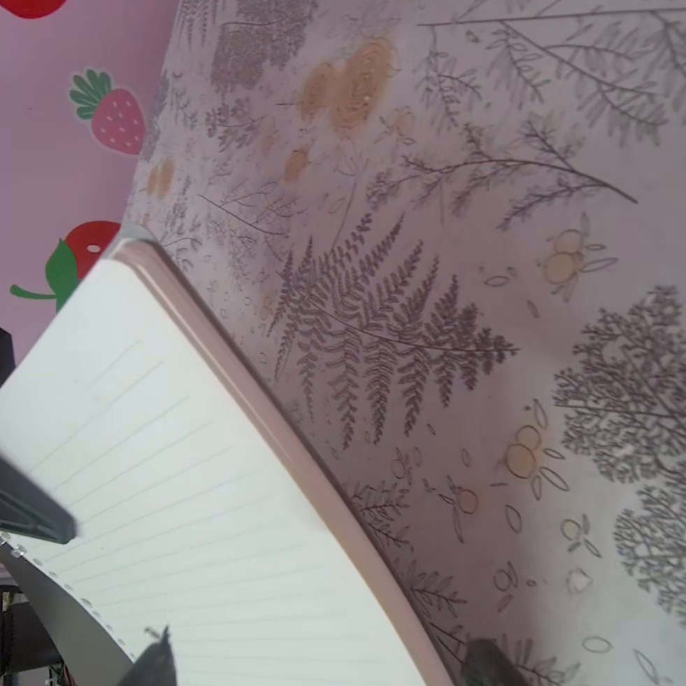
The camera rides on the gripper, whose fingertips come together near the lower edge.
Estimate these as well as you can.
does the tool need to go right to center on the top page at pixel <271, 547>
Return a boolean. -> false
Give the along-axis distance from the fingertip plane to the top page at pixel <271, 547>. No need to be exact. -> ~3cm
